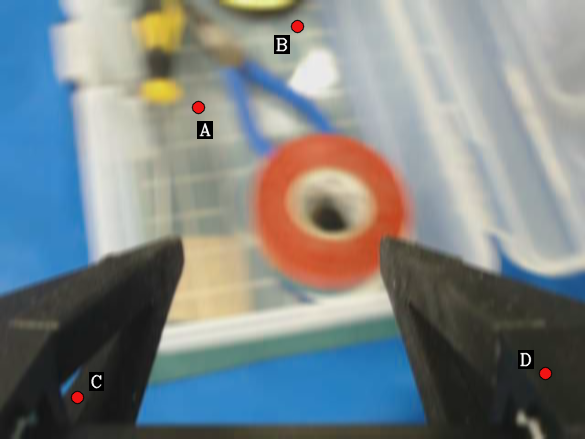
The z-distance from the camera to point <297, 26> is 42.2 cm.
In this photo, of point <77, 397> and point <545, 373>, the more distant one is point <77, 397>.
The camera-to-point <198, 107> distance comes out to 39.5 cm.
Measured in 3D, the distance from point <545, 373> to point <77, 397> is 8.7 cm.
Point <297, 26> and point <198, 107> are 9.5 cm apart.
